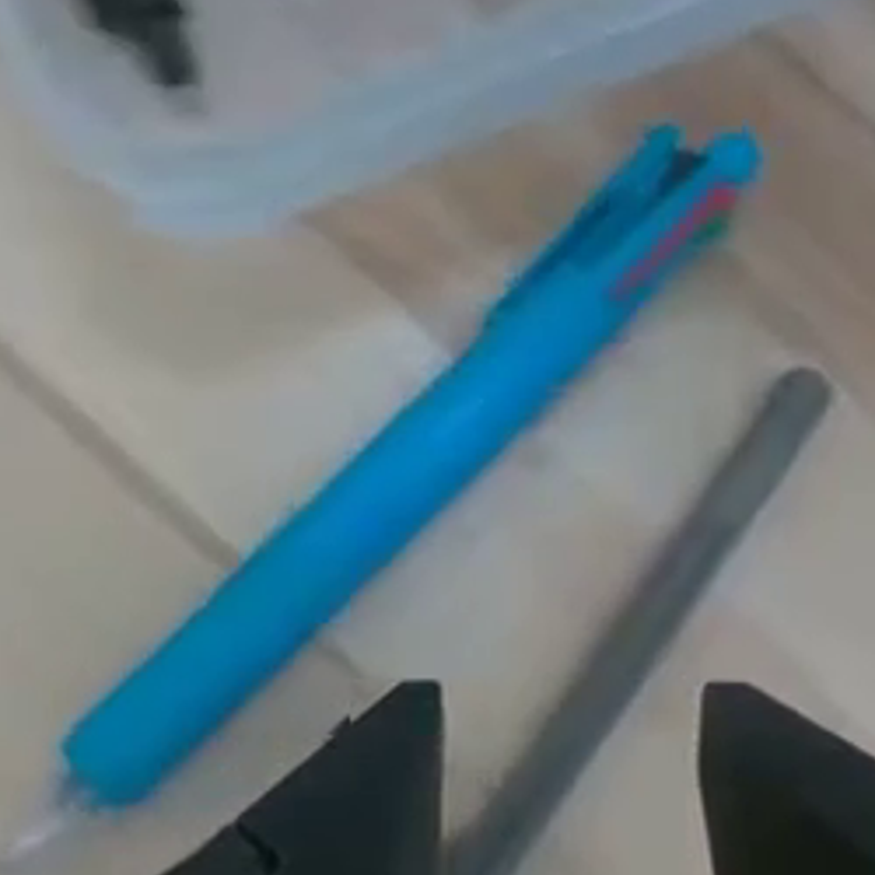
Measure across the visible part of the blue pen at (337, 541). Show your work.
Real size ≈ 14.6 cm
Endpoints: (24, 864), (736, 130)
Size in pixels = √((736 - 24)² + (864 - 130)²) = 1023 px
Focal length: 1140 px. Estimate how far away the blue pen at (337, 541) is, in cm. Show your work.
Distance from the camera = focal length · real size / size in pixels = 1140 · 14.6 / 1023 = 16.3 cm
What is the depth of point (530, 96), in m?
0.156
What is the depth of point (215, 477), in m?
0.163
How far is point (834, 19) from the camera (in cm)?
18.9
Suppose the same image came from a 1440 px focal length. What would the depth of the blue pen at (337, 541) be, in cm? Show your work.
Distance from the camera = focal length · real size / size in pixels = 1440 · 14.6 / 1023 = 20.6 cm
